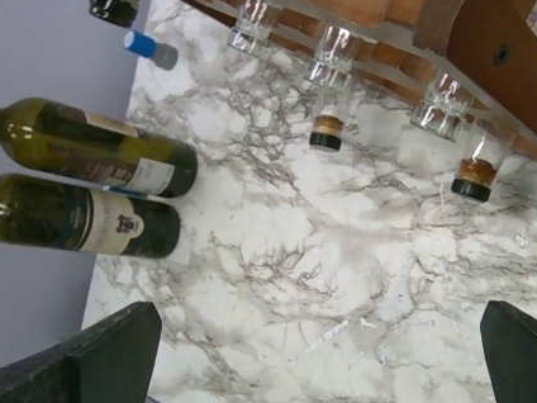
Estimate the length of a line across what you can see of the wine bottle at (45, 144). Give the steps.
Real span ~ 7.1 cm
Edge pixels: (39, 170), (55, 102)
Span in pixels = sqrt((55 - 39)**2 + (170 - 102)**2) = 70 px
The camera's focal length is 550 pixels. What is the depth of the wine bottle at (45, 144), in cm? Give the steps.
Depth = focal length * real span / span in pixels = 550 * 7.1 / 70 = 55.8 cm
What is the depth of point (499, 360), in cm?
13.4
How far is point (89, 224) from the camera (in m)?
0.588
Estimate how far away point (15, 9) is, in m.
0.698
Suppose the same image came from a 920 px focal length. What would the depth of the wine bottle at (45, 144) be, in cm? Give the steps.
Depth = focal length * real span / span in pixels = 920 * 7.1 / 70 = 93.3 cm
